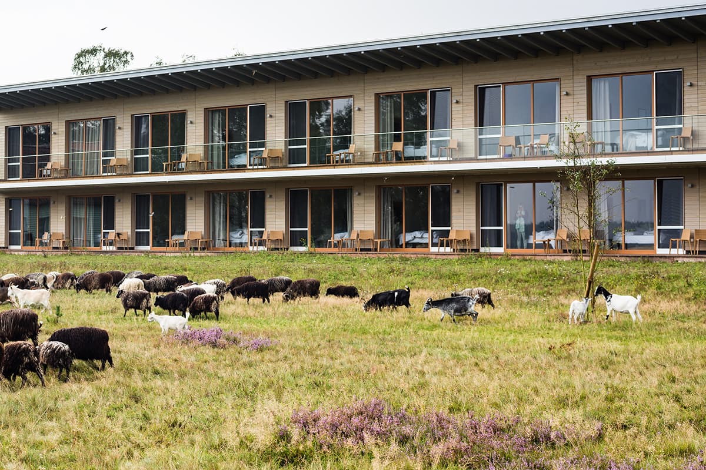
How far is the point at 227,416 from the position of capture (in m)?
6.71

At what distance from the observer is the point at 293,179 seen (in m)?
29.2

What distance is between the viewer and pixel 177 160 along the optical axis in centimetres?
3083

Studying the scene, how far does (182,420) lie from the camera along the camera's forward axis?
6652 mm

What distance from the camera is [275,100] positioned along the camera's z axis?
30109mm

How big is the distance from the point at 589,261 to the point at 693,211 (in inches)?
214

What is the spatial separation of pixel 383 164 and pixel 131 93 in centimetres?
1430

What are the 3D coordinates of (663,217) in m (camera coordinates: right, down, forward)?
(11.16, -0.64, 23.88)

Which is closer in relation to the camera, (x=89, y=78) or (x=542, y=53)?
(x=542, y=53)

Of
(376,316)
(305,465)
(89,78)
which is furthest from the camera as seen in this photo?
(89,78)

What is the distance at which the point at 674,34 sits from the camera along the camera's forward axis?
75.0 ft

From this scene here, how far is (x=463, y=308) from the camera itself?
12.7m

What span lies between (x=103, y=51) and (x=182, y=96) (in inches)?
1179

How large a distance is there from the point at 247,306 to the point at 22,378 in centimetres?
705

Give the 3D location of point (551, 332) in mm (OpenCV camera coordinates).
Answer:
(3513, 1723, 11766)

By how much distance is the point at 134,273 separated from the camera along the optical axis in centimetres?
1886

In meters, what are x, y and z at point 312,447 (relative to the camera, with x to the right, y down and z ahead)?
(-0.36, 1.91, 5.95)

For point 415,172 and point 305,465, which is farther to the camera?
point 415,172

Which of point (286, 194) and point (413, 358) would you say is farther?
point (286, 194)

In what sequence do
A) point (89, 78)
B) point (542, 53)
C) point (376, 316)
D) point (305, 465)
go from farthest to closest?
point (89, 78) → point (542, 53) → point (376, 316) → point (305, 465)

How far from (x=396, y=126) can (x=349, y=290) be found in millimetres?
12866

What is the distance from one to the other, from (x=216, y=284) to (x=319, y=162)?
12.6 meters

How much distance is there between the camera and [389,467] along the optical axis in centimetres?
546
